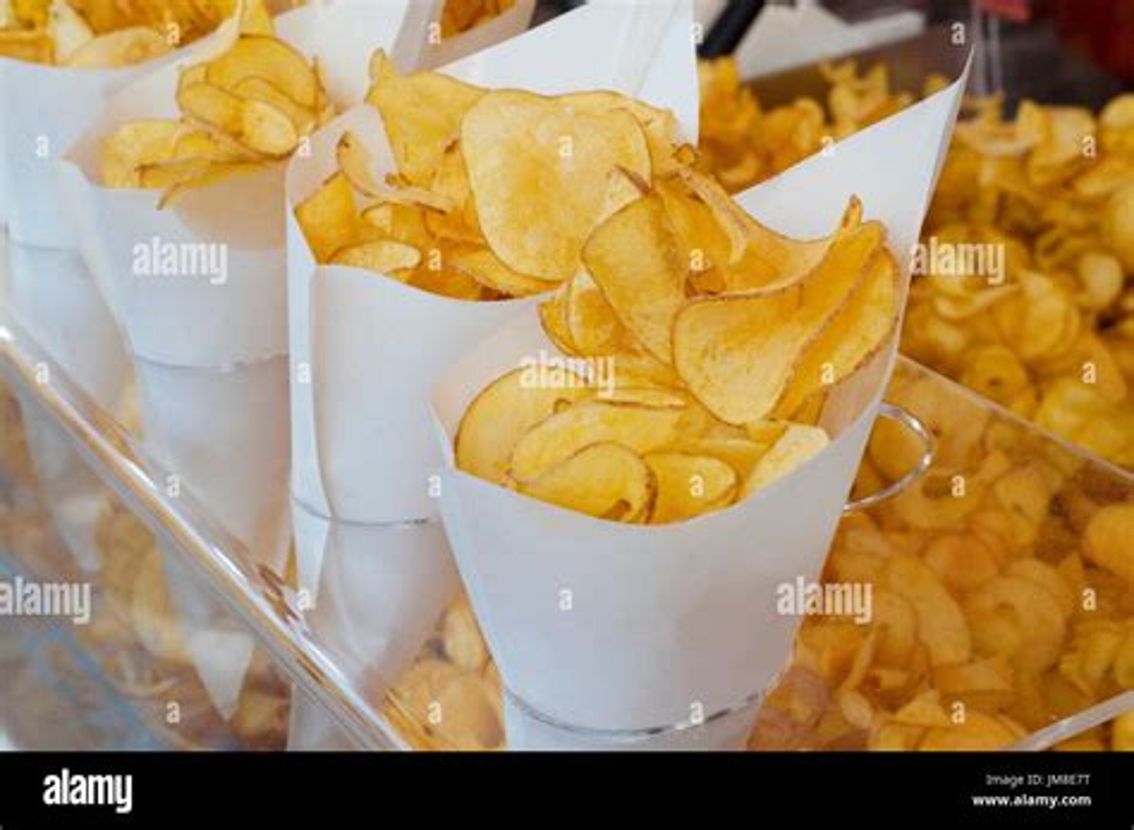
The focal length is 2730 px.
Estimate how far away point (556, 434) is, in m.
0.73
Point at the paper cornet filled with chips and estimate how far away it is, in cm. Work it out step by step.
Location: (673, 426)
Opposite edges: (534, 747), (960, 82)
Apparent span = √((960 − 534)² + (747 − 82)²) = 790 px
Physical span ≈ 21.5 cm
Distance from the camera = focal length × physical span ÷ apparent span = 2730 × 21.5 ÷ 790 = 74.3 cm
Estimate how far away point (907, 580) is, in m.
0.80
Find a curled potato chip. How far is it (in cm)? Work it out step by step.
Location: (766, 331)
Opposite edges: (692, 391), (881, 235)
Apparent span = √((881 − 692)² + (391 − 235)²) = 245 px
Physical span ≈ 6.6 cm
Distance from the camera = focal length × physical span ÷ apparent span = 2730 × 6.6 ÷ 245 = 73.5 cm
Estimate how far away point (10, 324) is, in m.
0.97
